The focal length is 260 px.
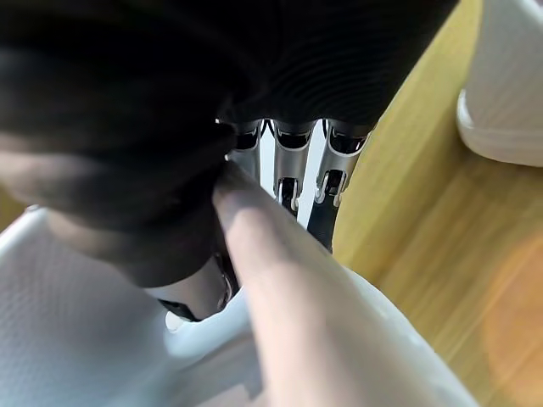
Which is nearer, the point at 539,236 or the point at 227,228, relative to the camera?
the point at 227,228

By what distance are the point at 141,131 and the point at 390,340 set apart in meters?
0.070

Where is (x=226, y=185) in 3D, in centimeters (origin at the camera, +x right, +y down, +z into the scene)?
(-1.1, -0.8, 7.5)

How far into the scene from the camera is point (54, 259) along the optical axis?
7.1cm

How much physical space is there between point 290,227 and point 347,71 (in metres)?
0.041

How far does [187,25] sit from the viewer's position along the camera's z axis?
1.55 inches

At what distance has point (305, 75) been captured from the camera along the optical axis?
0.202 feet

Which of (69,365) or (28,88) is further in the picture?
(69,365)

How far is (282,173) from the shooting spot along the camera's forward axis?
136 millimetres

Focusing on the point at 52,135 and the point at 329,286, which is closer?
the point at 52,135

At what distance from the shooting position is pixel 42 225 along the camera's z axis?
0.064 m

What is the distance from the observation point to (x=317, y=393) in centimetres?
4.9

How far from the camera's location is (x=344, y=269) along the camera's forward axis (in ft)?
0.247

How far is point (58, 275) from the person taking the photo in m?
0.075

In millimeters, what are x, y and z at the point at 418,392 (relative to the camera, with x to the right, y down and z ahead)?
(34, 39, 55)

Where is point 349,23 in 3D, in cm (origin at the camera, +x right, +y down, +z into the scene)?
(1.6, -3.5, 4.8)

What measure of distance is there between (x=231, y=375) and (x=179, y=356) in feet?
0.066

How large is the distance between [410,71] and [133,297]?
0.343 ft

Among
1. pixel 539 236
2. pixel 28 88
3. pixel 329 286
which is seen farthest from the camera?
pixel 539 236

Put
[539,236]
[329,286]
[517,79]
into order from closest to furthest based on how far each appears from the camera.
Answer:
[329,286] < [517,79] < [539,236]

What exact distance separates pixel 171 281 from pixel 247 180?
37 mm

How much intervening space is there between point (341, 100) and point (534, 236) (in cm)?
20.6

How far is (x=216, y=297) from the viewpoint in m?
0.085
